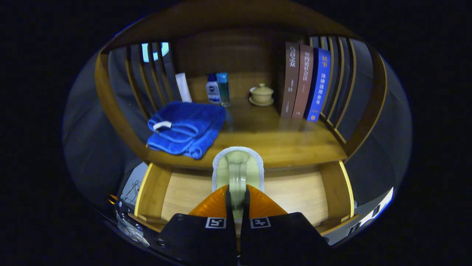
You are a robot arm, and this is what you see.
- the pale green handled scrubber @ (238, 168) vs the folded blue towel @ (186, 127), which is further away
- The folded blue towel is the more distant one.
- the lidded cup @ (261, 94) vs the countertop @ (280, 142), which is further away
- The lidded cup is the more distant one.
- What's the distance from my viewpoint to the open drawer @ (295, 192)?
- Somewhere near 0.271 metres.
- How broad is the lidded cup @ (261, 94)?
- Best guess: 0.071 metres.
